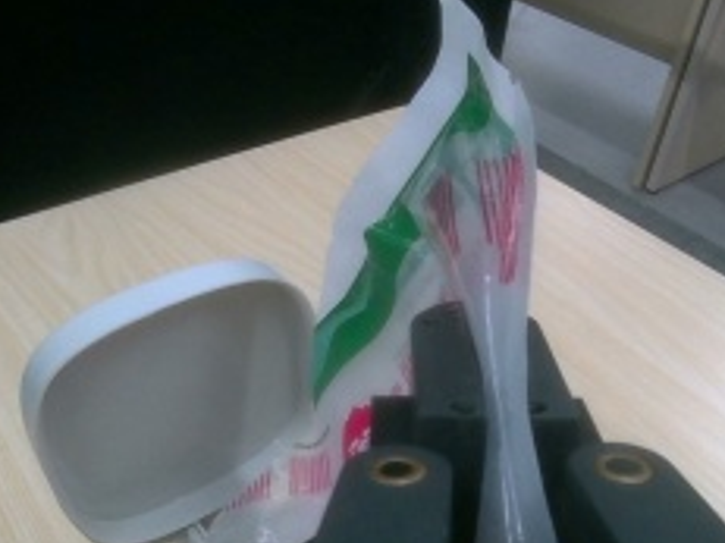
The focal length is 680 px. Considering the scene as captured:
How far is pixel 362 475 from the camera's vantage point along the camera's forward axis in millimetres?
71

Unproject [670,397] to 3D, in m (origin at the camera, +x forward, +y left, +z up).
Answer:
(0.376, -0.176, -0.072)

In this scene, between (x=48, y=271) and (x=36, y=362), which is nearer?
(x=36, y=362)

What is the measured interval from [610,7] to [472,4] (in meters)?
0.647

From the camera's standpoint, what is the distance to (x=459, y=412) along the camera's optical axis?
0.269 feet

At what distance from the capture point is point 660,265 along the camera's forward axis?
0.475 m

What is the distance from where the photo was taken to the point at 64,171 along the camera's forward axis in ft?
2.425

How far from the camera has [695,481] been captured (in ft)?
1.088

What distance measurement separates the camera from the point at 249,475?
0.202 meters

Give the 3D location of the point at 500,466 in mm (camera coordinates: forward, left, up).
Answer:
(78, -16, -23)

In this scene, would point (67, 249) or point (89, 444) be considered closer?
point (89, 444)

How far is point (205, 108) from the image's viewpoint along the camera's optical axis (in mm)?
824

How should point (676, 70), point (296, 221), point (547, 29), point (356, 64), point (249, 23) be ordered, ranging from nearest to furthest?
point (296, 221), point (249, 23), point (356, 64), point (676, 70), point (547, 29)

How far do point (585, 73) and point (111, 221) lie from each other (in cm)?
219.3

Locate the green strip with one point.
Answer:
(393, 243)

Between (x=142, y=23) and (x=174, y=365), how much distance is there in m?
0.648

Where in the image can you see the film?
(503, 406)

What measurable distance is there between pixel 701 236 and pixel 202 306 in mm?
1744

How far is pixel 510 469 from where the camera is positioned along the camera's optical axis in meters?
0.077
